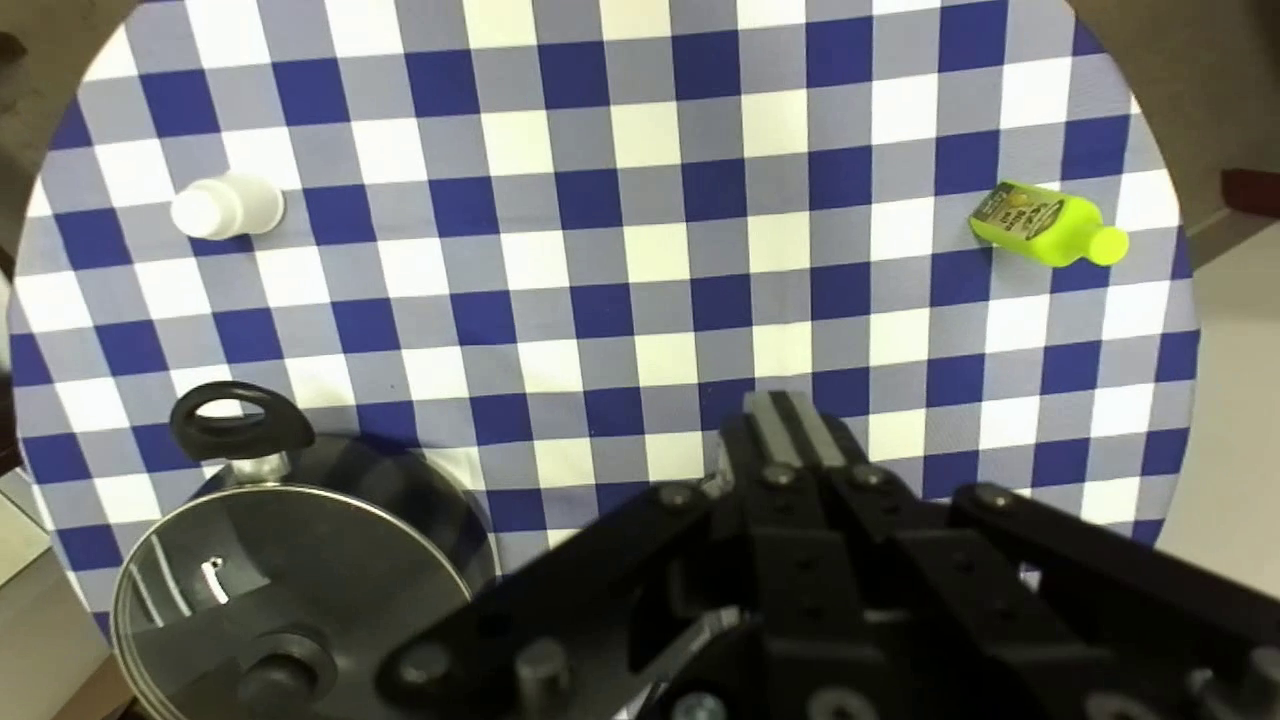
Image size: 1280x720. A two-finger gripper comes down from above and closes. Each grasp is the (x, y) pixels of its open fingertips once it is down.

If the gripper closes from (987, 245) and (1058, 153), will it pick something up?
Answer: No

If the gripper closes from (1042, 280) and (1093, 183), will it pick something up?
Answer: Yes

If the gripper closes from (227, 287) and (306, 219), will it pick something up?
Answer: No

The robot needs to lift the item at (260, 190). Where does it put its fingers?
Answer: [[207, 162], [246, 248]]

